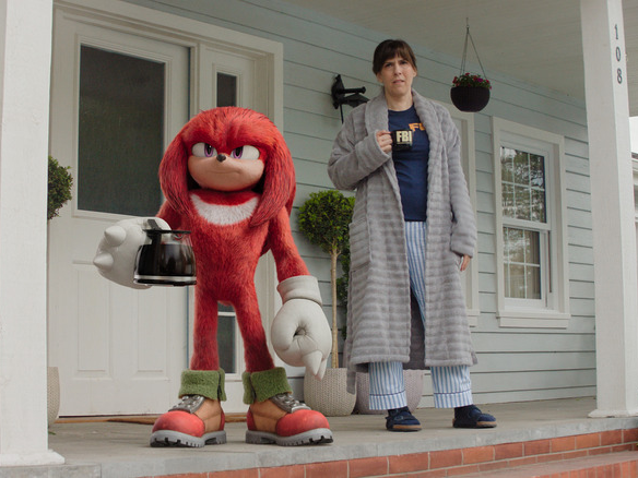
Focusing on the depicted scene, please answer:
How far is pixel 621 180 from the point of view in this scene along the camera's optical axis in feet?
13.2

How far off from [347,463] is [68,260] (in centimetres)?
220

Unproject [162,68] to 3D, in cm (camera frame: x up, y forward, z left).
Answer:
(91, 471, 84)

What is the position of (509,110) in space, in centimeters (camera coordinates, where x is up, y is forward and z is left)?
(99, 677, -147)

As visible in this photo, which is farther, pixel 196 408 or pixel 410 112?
pixel 410 112

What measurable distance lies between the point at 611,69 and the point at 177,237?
2514mm

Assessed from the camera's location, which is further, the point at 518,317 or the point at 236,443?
the point at 518,317

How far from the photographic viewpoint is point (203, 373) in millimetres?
2660

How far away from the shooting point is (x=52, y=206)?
12.7 feet

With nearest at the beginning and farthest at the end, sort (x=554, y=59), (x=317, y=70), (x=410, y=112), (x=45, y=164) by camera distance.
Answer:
(x=45, y=164) < (x=410, y=112) < (x=317, y=70) < (x=554, y=59)

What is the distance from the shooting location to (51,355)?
4118 millimetres

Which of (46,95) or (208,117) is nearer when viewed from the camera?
(46,95)

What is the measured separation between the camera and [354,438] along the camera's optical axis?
2882mm

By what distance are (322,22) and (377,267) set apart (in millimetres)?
2589

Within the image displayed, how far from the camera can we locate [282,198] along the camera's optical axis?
273 cm

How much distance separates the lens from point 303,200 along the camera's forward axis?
17.1 ft

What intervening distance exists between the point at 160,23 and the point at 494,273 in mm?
3221

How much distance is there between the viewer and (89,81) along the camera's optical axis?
4.42m

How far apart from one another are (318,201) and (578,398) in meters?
3.05

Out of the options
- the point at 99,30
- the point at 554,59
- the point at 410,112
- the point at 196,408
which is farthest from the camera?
the point at 554,59

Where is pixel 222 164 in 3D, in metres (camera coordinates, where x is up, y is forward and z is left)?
(0.22, 2.63, 0.29)

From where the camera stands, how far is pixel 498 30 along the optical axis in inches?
230

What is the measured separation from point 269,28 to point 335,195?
1.04 m
